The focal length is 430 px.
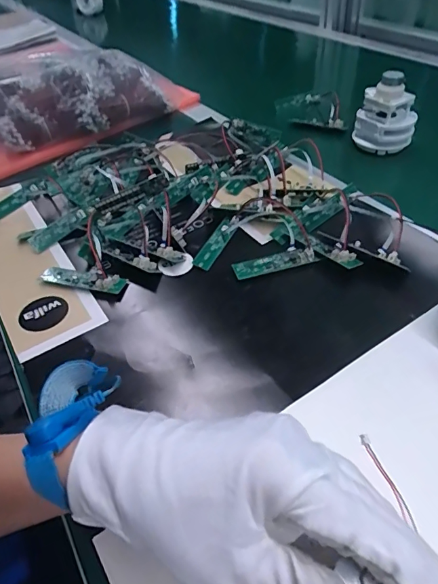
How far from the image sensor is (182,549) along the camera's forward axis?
15.3cm

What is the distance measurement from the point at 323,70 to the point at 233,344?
1017 millimetres

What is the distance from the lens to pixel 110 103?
615mm

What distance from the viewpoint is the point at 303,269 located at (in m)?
0.39

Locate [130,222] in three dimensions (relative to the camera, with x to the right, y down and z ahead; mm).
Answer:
(-92, -73, 445)

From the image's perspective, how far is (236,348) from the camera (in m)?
0.33

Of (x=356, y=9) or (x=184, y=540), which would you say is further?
(x=356, y=9)

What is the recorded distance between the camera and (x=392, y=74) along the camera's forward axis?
504mm

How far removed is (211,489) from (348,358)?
186 mm

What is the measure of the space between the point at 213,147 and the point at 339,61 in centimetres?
67.2

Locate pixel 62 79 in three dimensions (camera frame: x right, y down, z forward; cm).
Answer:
(-21.4, -29.0, 58.2)

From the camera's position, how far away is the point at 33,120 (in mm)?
588

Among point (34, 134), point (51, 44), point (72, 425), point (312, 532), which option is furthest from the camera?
point (51, 44)

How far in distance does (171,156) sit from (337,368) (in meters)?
0.36

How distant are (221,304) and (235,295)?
0.051 ft

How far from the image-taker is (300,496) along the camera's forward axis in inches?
5.74

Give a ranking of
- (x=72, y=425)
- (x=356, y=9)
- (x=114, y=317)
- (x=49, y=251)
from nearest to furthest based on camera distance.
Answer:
(x=72, y=425)
(x=114, y=317)
(x=49, y=251)
(x=356, y=9)

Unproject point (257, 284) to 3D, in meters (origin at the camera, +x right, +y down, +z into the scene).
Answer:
(0.034, -0.007, 0.383)

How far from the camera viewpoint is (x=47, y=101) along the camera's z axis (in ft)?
1.93

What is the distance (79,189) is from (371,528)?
43.9 cm

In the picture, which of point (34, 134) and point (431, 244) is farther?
point (34, 134)

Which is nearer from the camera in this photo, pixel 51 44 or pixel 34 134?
pixel 34 134

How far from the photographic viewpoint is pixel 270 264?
39.1 cm
